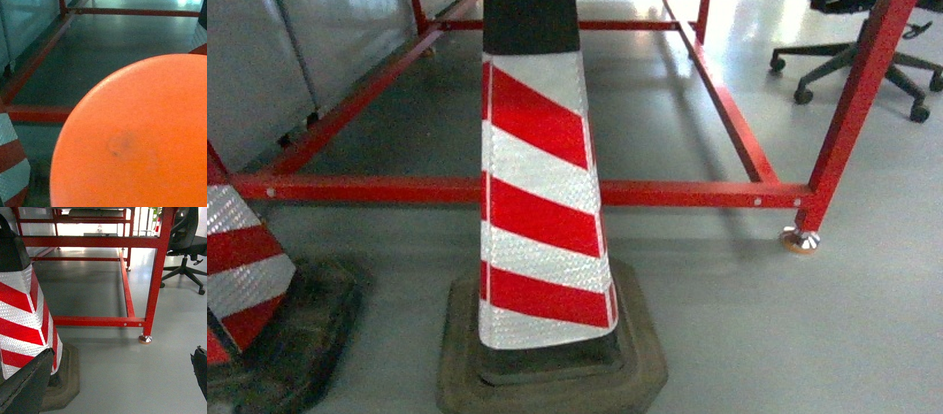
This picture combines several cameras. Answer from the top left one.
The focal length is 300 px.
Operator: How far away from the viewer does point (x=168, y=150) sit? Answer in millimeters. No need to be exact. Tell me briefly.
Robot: That's 69 mm.
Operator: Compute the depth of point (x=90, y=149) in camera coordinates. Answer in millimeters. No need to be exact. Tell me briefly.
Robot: 75 mm, roughly.
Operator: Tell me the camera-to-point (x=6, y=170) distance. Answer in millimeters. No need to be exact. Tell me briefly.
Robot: About 649 mm from the camera.
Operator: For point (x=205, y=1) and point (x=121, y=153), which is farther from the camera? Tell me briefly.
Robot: Farther: point (x=205, y=1)
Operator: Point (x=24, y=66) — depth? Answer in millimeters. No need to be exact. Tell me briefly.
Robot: The depth is 1290 mm.
